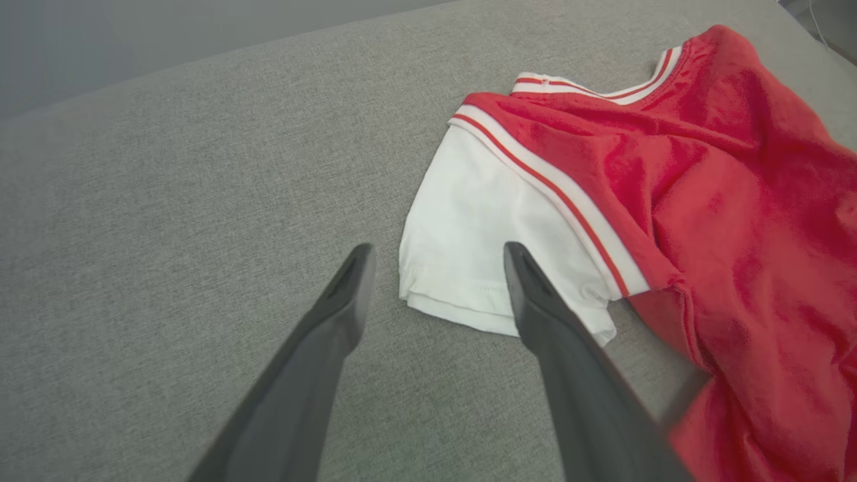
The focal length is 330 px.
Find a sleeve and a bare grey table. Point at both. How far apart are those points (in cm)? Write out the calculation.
Sleeve: at (469, 221), depth: about 19.6 cm
Bare grey table: at (168, 235), depth: about 17.9 cm
Offset in the image plane: about 17.1 cm
Depth offset = 19.6 - 17.9 = 1.7 cm
Straight-line distance = sqrt(offset in the image plane^2 + depth offset^2) = sqrt(17.1^2 + 1.7^2) = 17.2 cm
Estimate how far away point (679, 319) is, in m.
0.164
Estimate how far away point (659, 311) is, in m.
0.173
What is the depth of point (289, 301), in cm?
17.3
